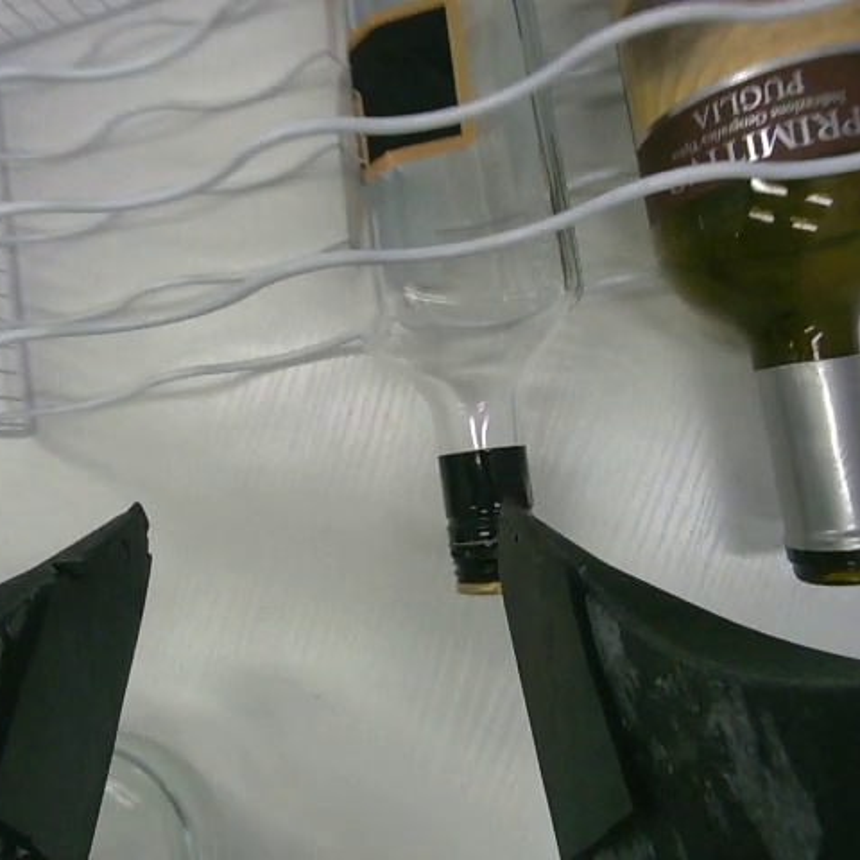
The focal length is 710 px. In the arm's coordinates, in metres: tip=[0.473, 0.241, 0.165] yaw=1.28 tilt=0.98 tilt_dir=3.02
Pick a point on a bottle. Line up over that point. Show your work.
Bottle: pixel (785, 260)
Spot straight below the gripper: (425, 512)
Gap right in the image ~ 0.120 m
Gap up in the image ~ 0.074 m
Image right, in the arm's axes = (cos(yaw), sin(yaw)) = (cos(1.28), sin(1.28)) = (0.287, 0.958)
Image up, in the arm's axes = (-sin(yaw), cos(yaw)) = (-0.958, 0.287)
Move = gap right * image right + gap up * image up = 0.120 * (0.287, 0.958) + 0.074 * (-0.958, 0.287) = (-0.036, 0.136) m
New position = tip + move = (0.473, 0.241) + (-0.036, 0.136) = (0.437, 0.377) m
Distance to move = sqrt((-0.036)**2 + 0.136**2) = 0.141 m
Lined up to begin with (within 0.02 m)? 0.141 >= 0.02, so no
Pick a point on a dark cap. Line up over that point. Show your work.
Dark cap: pixel (479, 479)
Spot straight below the gripper: (425, 512)
Gap right in the image ~ 0.027 m
Gap up in the image ~ 0.011 m
Image right, in the arm's axes = (cos(yaw), sin(yaw)) = (cos(1.28), sin(1.28)) = (0.287, 0.958)
Image up, in the arm's axes = (-sin(yaw), cos(yaw)) = (-0.958, 0.287)
Move = gap right * image right + gap up * image up = 0.027 * (0.287, 0.958) + 0.011 * (-0.958, 0.287) = (-0.003, 0.029) m
New position = tip + move = (0.473, 0.241) + (-0.003, 0.029) = (0.470, 0.270) m
Distance to move = sqrt((-0.003)**2 + 0.029**2) = 0.029 m
Lined up to begin with (within 0.02 m)? 0.029 >= 0.02, so no
